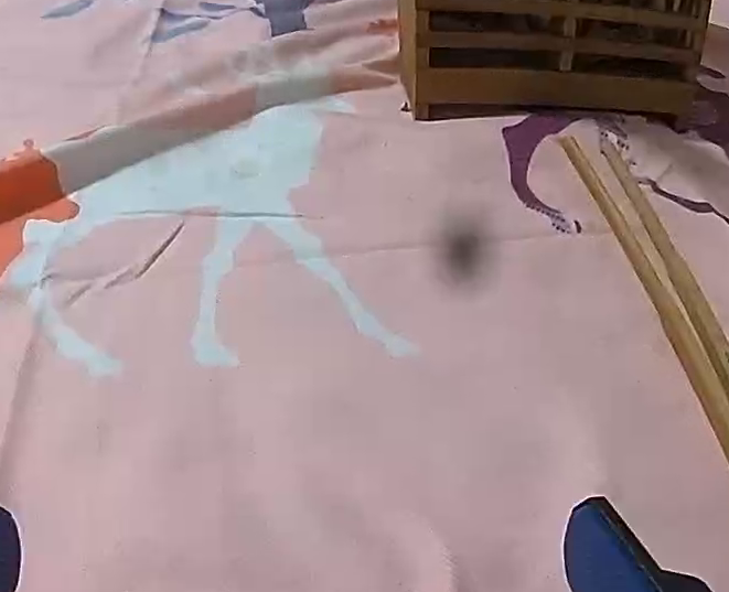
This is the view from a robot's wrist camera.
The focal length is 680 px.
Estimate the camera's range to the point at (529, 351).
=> 196mm
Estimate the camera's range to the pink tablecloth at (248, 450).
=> 167mm
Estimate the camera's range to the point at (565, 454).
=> 168mm
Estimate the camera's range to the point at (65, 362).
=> 187mm
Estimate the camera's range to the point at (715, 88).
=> 343mm
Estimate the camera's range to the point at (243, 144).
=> 278mm
